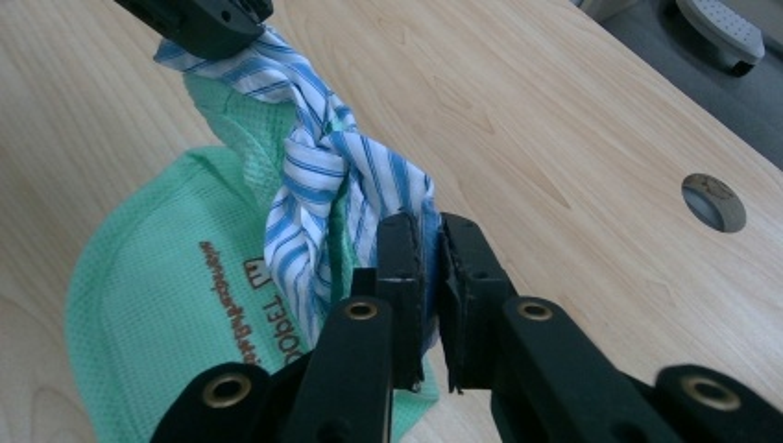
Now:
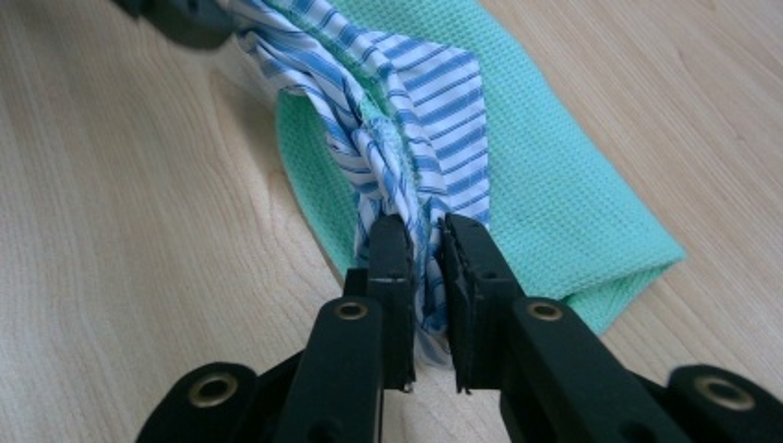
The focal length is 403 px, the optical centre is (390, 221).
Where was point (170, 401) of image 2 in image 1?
on the gripper
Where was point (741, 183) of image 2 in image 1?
hidden
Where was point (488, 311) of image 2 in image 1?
on the gripper
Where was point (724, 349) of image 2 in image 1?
out of view
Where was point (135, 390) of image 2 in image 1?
out of view
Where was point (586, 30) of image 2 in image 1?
hidden
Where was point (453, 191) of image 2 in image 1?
hidden
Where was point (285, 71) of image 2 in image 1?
moved
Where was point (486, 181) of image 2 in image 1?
hidden
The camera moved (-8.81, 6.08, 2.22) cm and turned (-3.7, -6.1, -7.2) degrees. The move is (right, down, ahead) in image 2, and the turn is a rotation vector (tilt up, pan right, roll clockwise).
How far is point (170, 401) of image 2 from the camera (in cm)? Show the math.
Match in image 1: it moves with the camera, so can't triangulate
Depth: about 5.4 cm
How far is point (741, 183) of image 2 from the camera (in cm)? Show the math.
Match in image 1: hidden, so can't triangulate
Depth: about 19.1 cm
